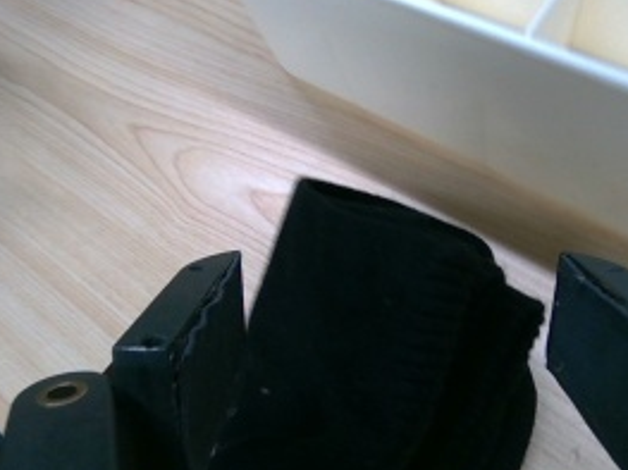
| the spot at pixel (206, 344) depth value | 0.08 m |
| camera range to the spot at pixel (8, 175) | 0.25 m |
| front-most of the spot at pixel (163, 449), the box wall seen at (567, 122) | the spot at pixel (163, 449) |
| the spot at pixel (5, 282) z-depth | 0.23 m |
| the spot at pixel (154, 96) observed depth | 0.24 m |
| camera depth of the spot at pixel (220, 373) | 0.08 m |
